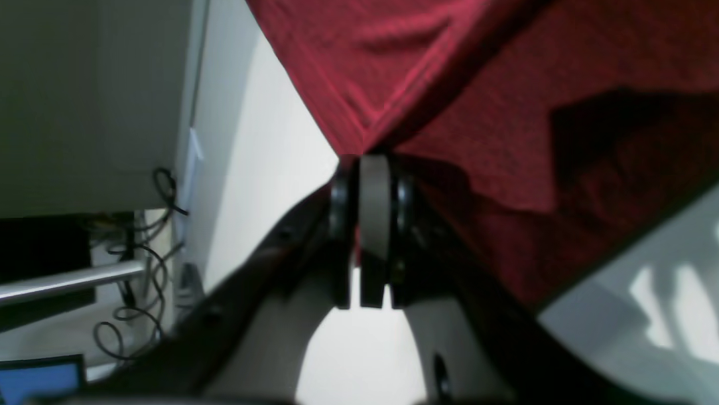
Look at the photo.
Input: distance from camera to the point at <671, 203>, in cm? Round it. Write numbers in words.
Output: Nine centimetres
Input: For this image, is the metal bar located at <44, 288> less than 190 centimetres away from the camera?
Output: Yes
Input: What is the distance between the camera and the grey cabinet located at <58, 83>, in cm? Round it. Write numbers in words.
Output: Forty-nine centimetres
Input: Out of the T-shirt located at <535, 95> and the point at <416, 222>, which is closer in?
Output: The point at <416, 222>
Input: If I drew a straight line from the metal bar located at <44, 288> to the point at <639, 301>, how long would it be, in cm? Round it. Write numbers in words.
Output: One hundred twenty-seven centimetres
